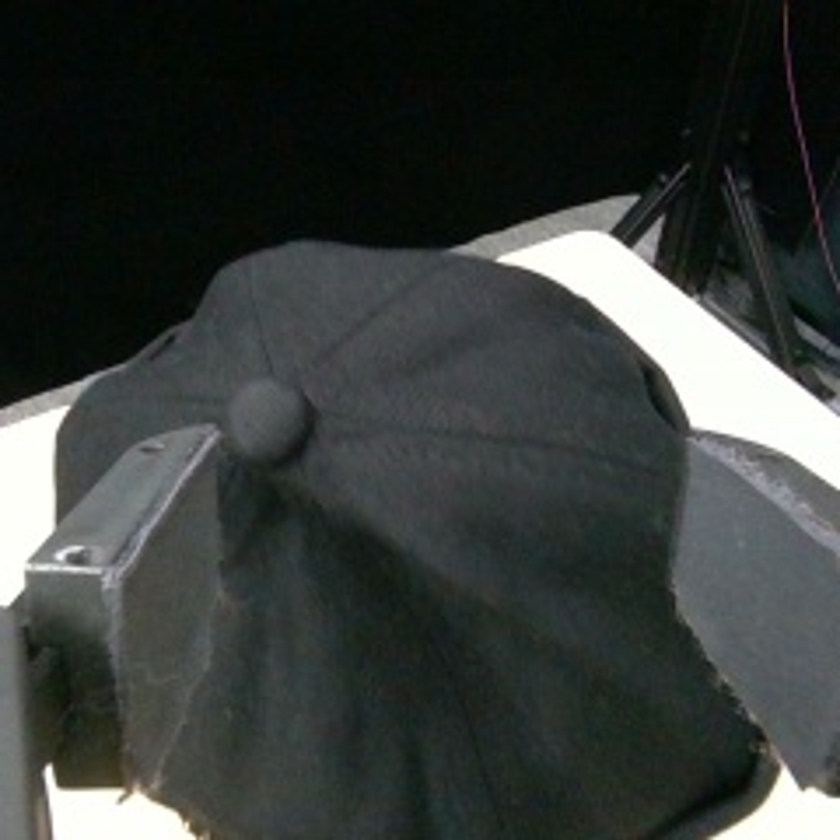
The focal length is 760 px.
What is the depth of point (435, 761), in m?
0.152
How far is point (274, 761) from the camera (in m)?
0.158
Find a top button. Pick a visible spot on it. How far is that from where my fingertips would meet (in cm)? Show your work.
Where the fingertips would meet: at (433, 463), depth: about 11.2 cm
Top button: at (267, 421), depth: about 13.9 cm
Ahead = object depth - fingertip depth = 13.9 - 11.2 = 2.7 cm
Right of the fingertips: about -2.8 cm
Down from the fingertips: about -0.6 cm
Total distance = sqrt(ahead^2 + right^2 + down^2) = sqrt(2.7^2 + (-2.8)^2 + (-0.6)^2) = 3.9 cm
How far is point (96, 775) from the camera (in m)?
0.071
